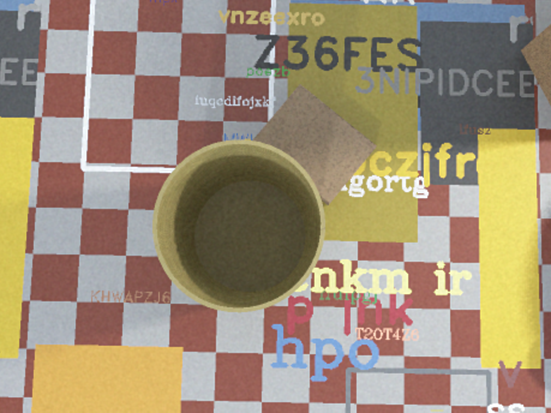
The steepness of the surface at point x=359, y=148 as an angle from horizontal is 0 degrees.
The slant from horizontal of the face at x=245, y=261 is 0 degrees.
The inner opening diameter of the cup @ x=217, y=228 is 2.8 inches.
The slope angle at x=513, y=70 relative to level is 0 degrees.
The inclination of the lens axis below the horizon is 85 degrees.
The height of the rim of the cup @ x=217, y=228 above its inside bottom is 4.6 inches.
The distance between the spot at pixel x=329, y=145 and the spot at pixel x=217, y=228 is 3.4 inches.
